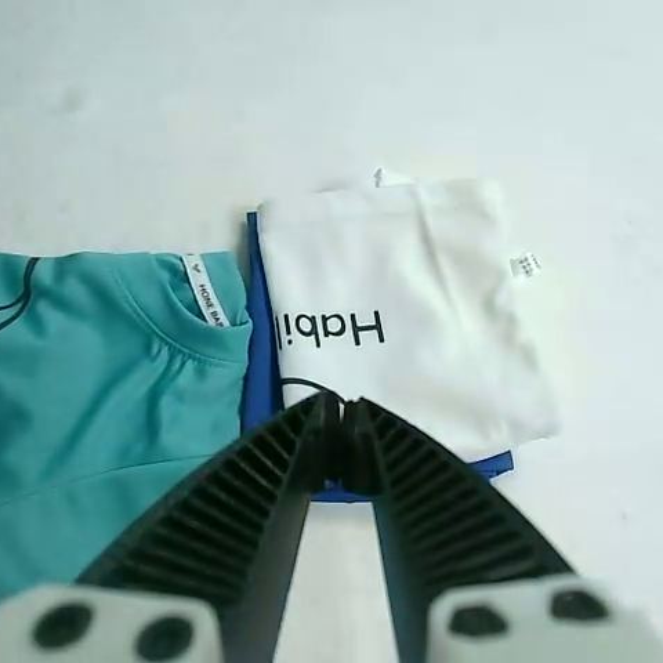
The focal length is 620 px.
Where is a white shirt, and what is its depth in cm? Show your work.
Pixel: (394, 318)
Opposite edges: (276, 346), (514, 308)
Span in pixels = √((514 - 276)² + (346 - 308)²) = 241 px
Physical span ≈ 13.1 cm
Depth = focal length · physical span / span in pixels = 620 · 13.1 / 241 = 33.7 cm
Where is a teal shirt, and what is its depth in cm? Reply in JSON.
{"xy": [64, 401], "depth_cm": 29.4}
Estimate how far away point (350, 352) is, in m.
0.331
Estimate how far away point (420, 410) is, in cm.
32.5
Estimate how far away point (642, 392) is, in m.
0.397
